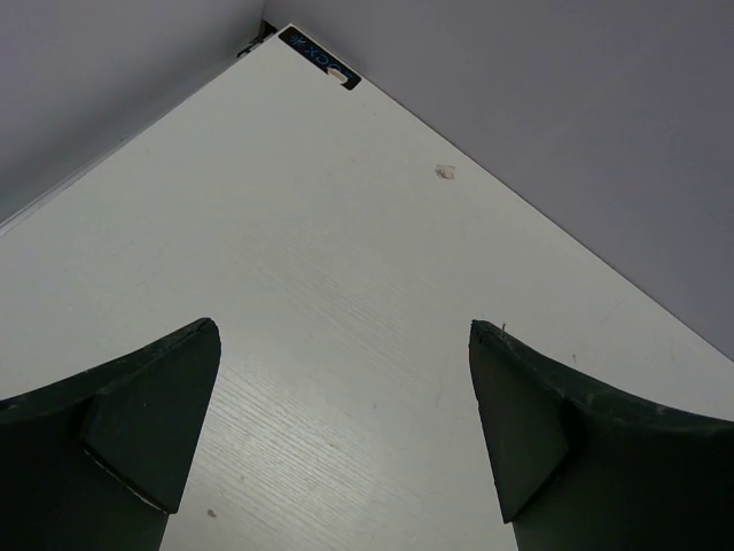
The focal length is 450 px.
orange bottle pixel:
Orange bottle not found
point (530, 372) camera depth:
9.6 centimeters
point-to-point distance point (642, 126)–point (59, 140):
57.0 centimeters
the small sticker at (319, 59) distance from lens:
55.6 centimeters
